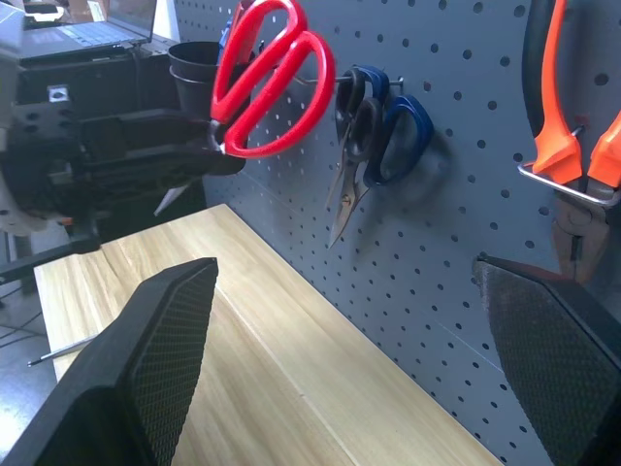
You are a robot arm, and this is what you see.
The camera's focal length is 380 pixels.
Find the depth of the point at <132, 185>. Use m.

0.217 m

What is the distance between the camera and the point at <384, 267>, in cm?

34.6 cm

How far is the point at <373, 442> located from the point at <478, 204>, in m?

0.219 m

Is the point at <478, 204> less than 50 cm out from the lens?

Yep

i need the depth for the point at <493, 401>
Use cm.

29.6 cm

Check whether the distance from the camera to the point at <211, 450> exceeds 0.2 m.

Yep

